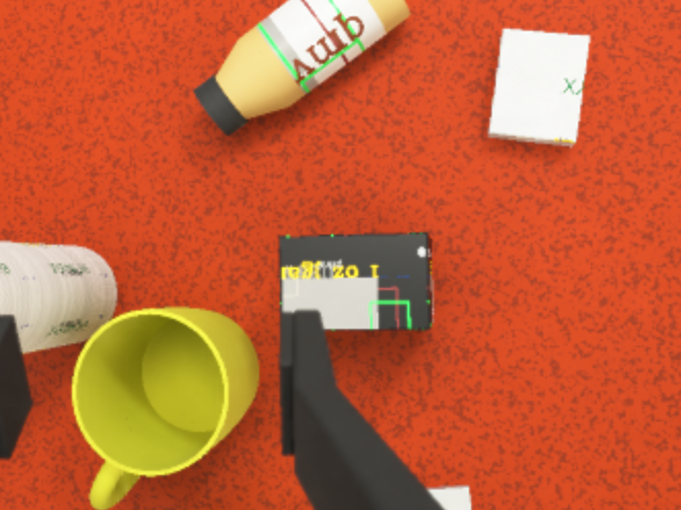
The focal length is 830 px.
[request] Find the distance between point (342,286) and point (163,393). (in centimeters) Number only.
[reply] 14.3
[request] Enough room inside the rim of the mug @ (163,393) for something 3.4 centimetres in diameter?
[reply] Yes.
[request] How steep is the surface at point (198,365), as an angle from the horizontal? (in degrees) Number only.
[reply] 0
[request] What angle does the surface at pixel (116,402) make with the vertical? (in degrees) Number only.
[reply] 3
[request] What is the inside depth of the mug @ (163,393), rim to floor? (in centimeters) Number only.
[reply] 7.3
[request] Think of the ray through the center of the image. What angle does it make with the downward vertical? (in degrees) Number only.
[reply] 7
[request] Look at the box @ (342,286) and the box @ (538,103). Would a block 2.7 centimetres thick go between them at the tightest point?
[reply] Yes.
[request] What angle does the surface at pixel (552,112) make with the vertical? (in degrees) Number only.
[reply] 90
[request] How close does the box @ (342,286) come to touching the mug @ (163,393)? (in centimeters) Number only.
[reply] 3.0
